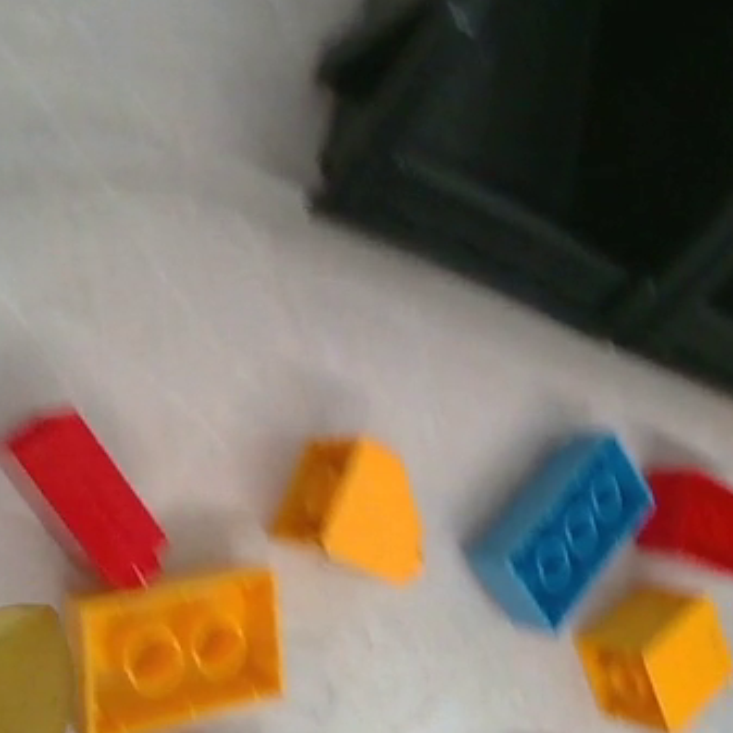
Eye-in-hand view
Zoomed in at the top of this image and scrolling down, which of the small yellow plastic brick at column 657, row 660 or the red block at column 112, row 529 comes into view first? the red block
If the image were flipped so that left becomes right, which side of the small yellow plastic brick at column 657, row 660 would the red block at column 112, row 529 be on, right or left? right
Is the small yellow plastic brick at column 657, row 660's pixel x-coordinate greater than half the image width? yes
With scissors working up from the picture's bottom, which of the red block at column 112, row 529 or the small yellow plastic brick at column 657, row 660 do they reach first? the small yellow plastic brick
